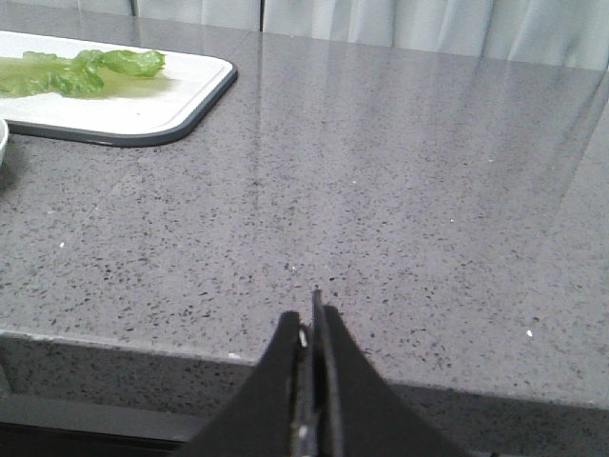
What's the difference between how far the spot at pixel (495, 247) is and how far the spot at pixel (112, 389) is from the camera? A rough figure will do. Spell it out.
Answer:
Eighty-two millimetres.
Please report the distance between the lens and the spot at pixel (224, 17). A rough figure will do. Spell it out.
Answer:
Seven hundred twenty-one millimetres.
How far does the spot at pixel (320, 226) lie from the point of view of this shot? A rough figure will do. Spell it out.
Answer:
Two hundred seventy-three millimetres.
